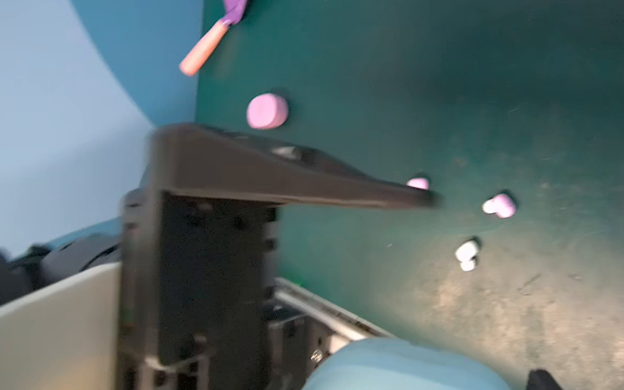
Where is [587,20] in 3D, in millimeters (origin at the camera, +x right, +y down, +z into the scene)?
(231, -139, 258)

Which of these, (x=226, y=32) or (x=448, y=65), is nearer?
(x=448, y=65)

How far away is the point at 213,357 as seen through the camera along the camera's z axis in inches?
5.62

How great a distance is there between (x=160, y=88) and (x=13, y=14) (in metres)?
0.183

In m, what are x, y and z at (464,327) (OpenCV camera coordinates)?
(0.157, 0.127, 0.350)

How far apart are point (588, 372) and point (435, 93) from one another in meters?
0.283

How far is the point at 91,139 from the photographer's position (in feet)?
2.170

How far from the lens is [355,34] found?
439 millimetres

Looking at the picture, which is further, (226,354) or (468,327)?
(468,327)

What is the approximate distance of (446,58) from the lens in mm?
353

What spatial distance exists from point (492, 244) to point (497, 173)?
0.214 feet

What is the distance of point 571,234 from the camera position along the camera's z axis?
0.899ft

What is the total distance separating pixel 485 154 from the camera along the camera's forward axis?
0.327 meters

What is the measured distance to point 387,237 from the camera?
41.4 centimetres

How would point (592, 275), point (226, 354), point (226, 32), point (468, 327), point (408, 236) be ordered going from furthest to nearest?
point (226, 32) → point (408, 236) → point (468, 327) → point (592, 275) → point (226, 354)

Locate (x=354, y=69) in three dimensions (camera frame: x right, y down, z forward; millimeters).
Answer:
(56, -145, 441)

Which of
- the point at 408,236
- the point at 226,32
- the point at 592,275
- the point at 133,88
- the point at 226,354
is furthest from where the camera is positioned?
the point at 133,88

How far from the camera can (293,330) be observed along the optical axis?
16.2 centimetres

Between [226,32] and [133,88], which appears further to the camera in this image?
[133,88]

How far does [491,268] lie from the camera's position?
32.6 centimetres

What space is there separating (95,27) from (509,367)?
702 millimetres

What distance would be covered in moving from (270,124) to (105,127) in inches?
11.90

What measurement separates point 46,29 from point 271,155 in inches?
23.94
